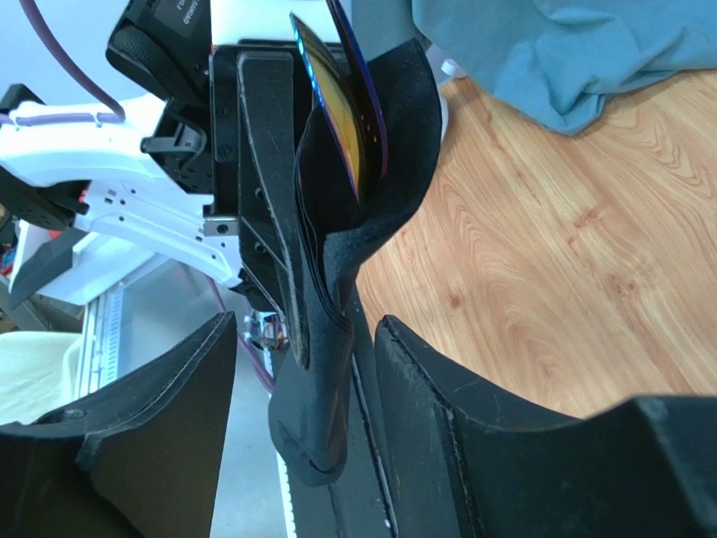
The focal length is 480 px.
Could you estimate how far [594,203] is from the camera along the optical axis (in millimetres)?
563

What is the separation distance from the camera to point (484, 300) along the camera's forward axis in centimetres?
57.8

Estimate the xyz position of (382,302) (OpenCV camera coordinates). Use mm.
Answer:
(29, 45, 645)

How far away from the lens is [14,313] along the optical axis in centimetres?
149.8

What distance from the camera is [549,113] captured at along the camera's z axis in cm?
60.3

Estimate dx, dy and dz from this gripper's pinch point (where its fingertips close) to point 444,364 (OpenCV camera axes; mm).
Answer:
(35, 3, -47)

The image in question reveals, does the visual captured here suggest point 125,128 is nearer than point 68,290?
Yes

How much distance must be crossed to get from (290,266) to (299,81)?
75 mm

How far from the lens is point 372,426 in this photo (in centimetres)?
57.6

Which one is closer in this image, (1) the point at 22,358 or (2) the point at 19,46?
(2) the point at 19,46

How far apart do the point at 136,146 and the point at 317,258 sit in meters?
0.247

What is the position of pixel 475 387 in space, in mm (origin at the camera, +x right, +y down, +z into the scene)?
(21, 21, 89)

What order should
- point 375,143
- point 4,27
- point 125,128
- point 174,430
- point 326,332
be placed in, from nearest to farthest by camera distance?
point 174,430 → point 375,143 → point 326,332 → point 125,128 → point 4,27

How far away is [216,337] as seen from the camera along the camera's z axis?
11.7 centimetres

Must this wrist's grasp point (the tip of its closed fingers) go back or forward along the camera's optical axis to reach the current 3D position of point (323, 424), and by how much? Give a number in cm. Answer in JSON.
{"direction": "forward", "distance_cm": 6.5}

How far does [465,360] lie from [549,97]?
333 mm

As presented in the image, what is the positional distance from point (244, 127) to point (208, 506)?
147 mm

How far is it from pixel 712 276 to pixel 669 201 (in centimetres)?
9.0

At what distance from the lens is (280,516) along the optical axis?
1.890ft

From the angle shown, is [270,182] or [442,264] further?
[442,264]

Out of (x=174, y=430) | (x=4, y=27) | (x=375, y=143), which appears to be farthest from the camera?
(x=4, y=27)

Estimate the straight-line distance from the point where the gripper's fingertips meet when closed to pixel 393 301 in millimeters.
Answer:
493

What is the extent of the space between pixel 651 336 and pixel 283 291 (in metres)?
0.411

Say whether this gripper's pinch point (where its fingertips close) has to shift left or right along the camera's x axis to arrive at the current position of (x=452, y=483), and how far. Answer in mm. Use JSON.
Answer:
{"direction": "right", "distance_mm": 31}

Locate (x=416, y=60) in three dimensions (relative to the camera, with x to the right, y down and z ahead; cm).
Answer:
(1.8, -6.8, 15.9)

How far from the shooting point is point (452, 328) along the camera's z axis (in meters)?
0.580

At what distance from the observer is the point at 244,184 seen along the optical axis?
0.707ft
